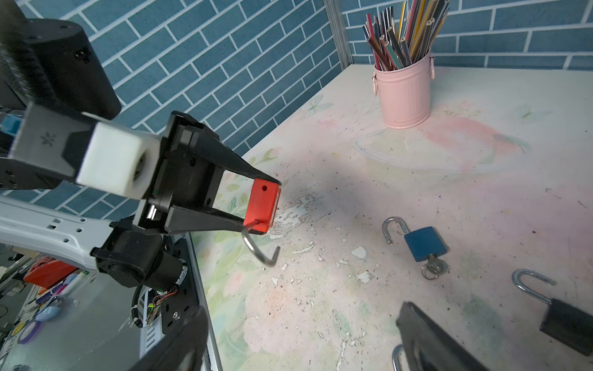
[request] Tell me which of the pink bucket located at (406, 94) and the surface at (461, 269) sits nearer to the lens.
[reply] surface at (461, 269)
[request] how far is it the surface at (210, 53) to the pink bucket located at (406, 94)
I need it in m.
[reply] 0.509
[request] Distance from camera to the surface at (158, 64) minus distance to the surface at (385, 317): what is it? I need it in m.
[reply] 0.294
